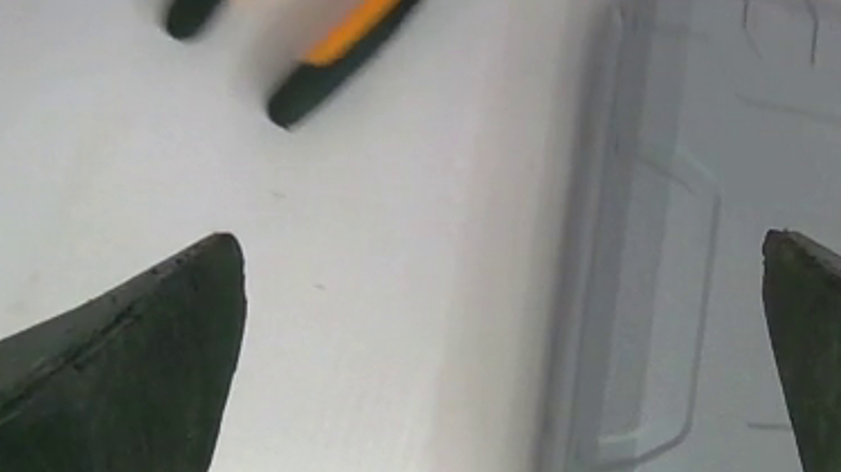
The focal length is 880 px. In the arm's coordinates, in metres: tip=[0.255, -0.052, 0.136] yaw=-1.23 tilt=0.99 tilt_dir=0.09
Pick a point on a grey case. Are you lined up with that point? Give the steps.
Grey case: at (756, 104)
Spot straight below the gripper: (365, 237)
Gap right in the picture ≈ 0.105 m
Gap up in the picture ≈ 0.038 m
Picture right, in the arm's axes = (cos(yaw), sin(yaw)) = (cos(-1.23), sin(-1.23)) = (0.334, -0.942)
Picture up, in the arm's axes = (-sin(yaw), cos(yaw)) = (0.942, 0.334)
Move = gap right × picture right + gap up × picture up = 0.105 × (0.334, -0.942) + 0.038 × (0.942, 0.334) = (0.071, -0.086) m
New position = tip + move = (0.255, -0.052) + (0.071, -0.086) = (0.326, -0.138) m
Length of the move = √(0.071² + (-0.086)²) = 0.112 m
Lined up (within 0.02 m)? 0.112 ≥ 0.02, so no
